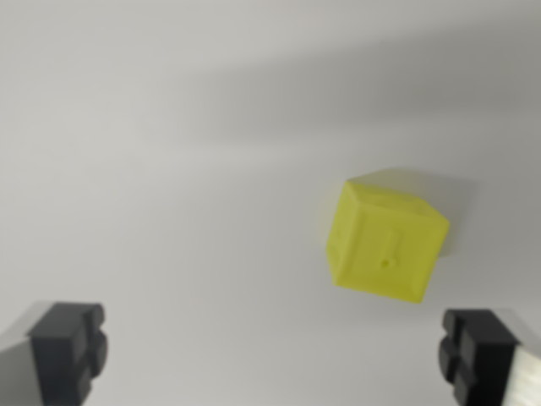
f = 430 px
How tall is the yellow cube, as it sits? 5.4 centimetres
